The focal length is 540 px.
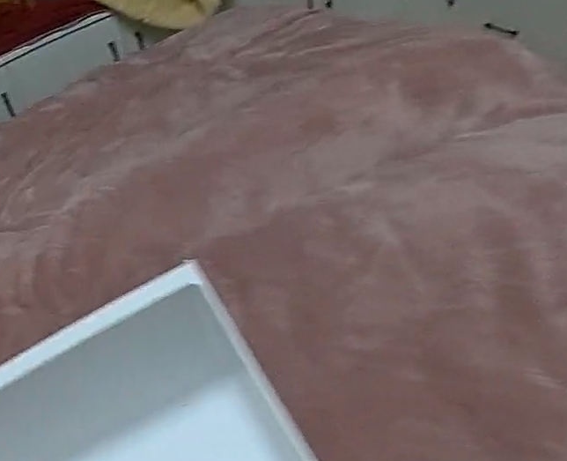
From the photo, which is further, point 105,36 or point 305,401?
point 105,36

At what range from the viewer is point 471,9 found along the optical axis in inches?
66.40

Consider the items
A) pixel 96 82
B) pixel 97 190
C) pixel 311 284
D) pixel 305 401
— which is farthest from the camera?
pixel 96 82

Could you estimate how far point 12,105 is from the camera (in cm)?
142.7

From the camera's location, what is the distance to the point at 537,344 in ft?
1.119

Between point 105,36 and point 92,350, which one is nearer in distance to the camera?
point 92,350

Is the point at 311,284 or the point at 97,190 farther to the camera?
the point at 97,190

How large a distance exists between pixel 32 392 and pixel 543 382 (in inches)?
12.56

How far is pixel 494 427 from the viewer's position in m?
0.297

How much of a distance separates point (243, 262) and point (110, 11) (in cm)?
135.6

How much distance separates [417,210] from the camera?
0.458 metres

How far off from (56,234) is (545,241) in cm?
44.4

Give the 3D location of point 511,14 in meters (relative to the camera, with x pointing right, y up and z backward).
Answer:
(0.712, 0.742, -1.556)

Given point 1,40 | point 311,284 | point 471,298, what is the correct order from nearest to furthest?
point 471,298, point 311,284, point 1,40

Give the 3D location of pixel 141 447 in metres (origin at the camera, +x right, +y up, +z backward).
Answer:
(-0.096, -0.140, -0.328)

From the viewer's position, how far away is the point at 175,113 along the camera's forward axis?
2.521ft

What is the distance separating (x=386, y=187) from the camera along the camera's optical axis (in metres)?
0.490

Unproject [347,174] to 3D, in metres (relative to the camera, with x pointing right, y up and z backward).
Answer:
(0.061, 0.056, -0.524)

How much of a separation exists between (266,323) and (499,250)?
19.5cm

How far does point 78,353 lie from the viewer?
0.910ft

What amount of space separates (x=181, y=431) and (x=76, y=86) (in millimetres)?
907

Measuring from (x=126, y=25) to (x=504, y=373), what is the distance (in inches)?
60.45

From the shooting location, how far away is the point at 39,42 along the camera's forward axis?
1413mm
